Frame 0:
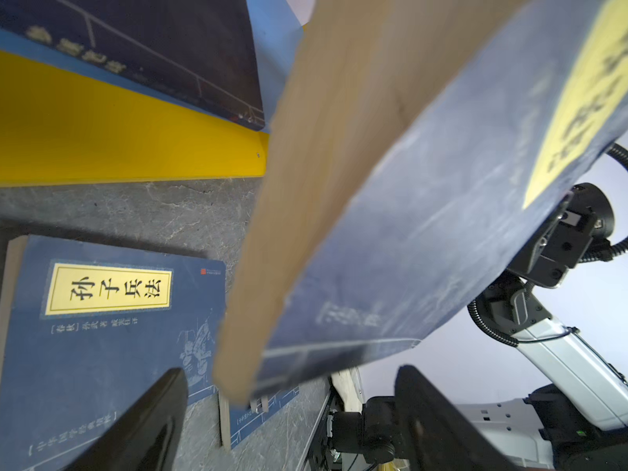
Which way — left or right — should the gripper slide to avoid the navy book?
right

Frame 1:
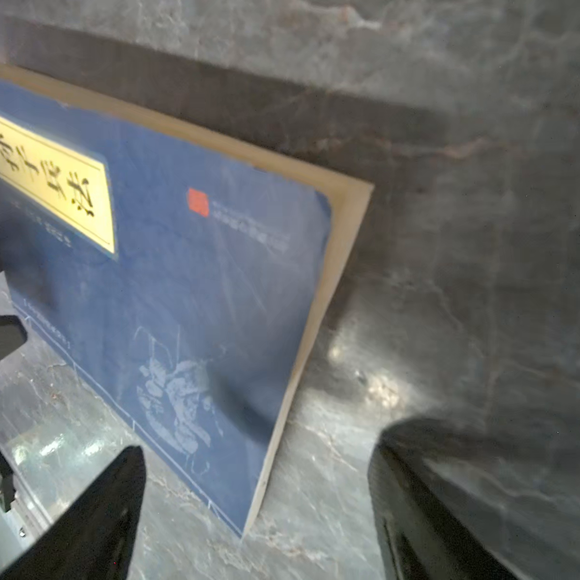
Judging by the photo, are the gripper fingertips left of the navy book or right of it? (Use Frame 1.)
right

